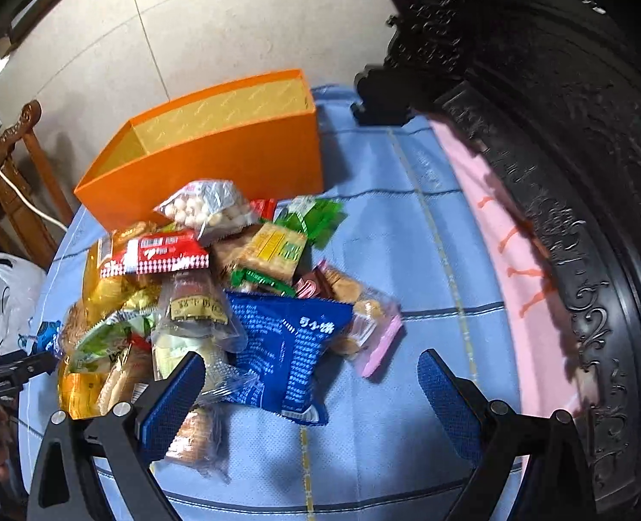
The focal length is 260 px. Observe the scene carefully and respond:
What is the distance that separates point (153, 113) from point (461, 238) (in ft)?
1.753

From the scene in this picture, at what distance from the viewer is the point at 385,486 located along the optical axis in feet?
0.489

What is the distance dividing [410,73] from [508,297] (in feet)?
1.243

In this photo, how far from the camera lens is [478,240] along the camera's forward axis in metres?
0.276

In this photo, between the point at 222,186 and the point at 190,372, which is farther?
the point at 222,186

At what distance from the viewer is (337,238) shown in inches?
11.40

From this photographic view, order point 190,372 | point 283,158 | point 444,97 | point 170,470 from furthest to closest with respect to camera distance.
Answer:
point 444,97, point 283,158, point 170,470, point 190,372

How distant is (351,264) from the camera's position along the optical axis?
0.885 ft

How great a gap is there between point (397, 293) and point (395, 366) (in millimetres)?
71

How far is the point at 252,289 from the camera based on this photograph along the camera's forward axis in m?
0.201

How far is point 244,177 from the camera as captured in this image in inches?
11.36

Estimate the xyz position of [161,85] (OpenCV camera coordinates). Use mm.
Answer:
(-326, -374, 388)

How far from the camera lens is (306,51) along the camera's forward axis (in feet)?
1.255

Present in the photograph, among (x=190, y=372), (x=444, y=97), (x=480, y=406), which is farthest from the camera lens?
(x=444, y=97)

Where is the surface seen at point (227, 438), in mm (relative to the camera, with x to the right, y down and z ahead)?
(-80, 152, 181)

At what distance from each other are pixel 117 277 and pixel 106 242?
2.01 inches

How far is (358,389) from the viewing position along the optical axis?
201 millimetres

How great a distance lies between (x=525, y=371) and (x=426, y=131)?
0.400 metres

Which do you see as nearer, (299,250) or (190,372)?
(190,372)

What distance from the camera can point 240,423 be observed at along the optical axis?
0.189m

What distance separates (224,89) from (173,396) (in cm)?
46.2

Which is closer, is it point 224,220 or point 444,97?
point 224,220

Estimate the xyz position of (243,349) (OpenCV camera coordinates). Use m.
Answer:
(-0.054, 0.062, 0.173)
